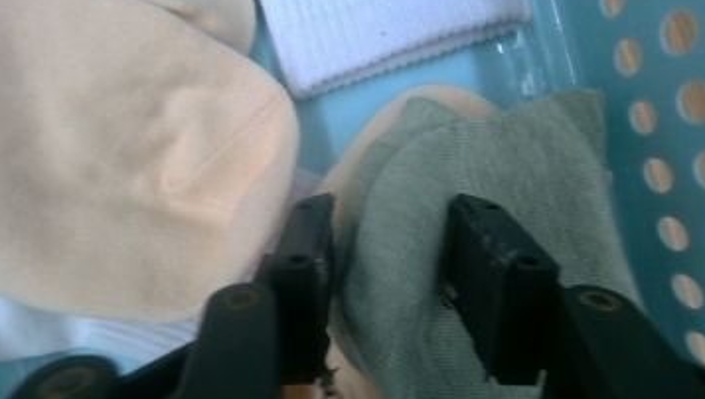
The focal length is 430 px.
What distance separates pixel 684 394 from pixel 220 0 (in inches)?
4.84

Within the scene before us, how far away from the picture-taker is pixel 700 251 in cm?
10.1

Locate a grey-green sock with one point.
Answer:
(484, 153)

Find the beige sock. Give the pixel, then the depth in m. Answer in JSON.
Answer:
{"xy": [111, 143], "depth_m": 0.110}

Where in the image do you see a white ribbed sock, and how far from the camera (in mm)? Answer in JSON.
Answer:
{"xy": [378, 12], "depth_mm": 120}

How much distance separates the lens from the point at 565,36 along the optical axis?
0.406 feet

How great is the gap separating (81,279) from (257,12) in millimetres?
84

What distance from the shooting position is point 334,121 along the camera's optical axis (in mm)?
126

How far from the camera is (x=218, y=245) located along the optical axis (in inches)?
4.43

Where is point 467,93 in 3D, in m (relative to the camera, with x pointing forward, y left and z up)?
(0.125, -0.033, 0.030)

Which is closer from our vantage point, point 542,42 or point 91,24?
point 91,24

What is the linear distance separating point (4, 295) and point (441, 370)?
10.3cm

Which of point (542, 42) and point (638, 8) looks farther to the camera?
point (542, 42)

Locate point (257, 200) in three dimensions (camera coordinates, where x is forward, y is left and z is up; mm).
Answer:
(111, 24, 0)

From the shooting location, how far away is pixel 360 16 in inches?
4.71

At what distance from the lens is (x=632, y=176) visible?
10.5cm

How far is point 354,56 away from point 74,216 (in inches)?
3.31

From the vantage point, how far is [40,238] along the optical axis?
104 mm

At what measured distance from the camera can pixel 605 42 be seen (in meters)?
0.113
